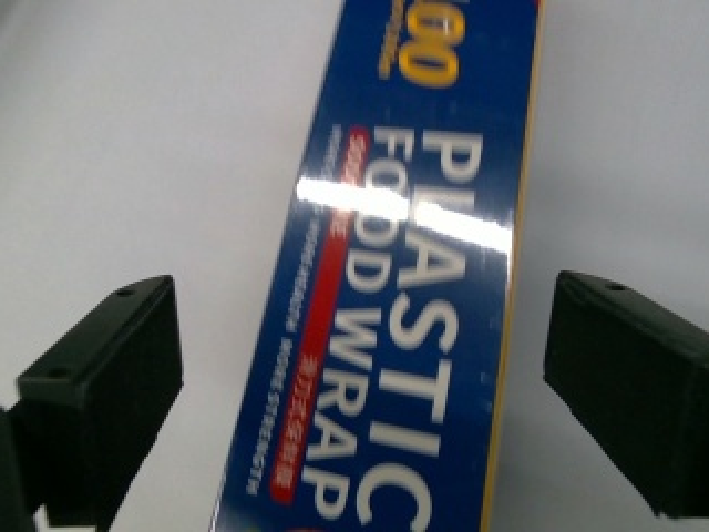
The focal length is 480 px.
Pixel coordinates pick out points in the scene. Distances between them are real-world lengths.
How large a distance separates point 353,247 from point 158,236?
100 mm

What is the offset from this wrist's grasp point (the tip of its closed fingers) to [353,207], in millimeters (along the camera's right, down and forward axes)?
(-2, -20, 1)

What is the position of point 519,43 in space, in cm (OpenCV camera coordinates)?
(4.1, -5.5, 12.2)

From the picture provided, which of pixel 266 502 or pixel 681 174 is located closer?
pixel 266 502

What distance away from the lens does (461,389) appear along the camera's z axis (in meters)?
0.10

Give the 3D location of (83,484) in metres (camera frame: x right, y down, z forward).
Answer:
(-0.036, 0.029, 0.061)

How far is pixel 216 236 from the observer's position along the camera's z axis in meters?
0.18

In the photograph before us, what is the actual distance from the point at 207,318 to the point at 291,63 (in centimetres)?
10.8

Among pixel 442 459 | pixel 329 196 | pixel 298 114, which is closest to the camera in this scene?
pixel 442 459

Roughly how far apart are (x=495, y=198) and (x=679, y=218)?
0.09 meters

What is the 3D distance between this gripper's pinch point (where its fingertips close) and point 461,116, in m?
0.05

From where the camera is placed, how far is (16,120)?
20.2 cm

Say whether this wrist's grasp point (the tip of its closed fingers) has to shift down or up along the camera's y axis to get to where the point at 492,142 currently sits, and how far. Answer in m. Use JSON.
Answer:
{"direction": "up", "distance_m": 0.035}

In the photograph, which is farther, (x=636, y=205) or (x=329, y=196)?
(x=636, y=205)

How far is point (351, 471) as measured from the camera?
0.10 metres

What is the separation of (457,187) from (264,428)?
6.9 cm

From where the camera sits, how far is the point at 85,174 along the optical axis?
19.0cm

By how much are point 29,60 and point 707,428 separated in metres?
0.27

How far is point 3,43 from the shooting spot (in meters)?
0.22

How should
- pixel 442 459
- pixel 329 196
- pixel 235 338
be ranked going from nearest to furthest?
pixel 442 459
pixel 329 196
pixel 235 338

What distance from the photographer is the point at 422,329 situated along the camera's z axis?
0.340 ft

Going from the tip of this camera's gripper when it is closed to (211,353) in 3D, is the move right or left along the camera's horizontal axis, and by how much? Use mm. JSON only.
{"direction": "left", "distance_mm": 50}

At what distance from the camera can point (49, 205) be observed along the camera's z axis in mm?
188

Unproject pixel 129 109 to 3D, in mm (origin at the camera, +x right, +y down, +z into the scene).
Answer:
(-95, -66, 197)

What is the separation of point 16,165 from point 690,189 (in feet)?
0.84

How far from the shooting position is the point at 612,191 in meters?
0.17

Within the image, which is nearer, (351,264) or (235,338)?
(351,264)
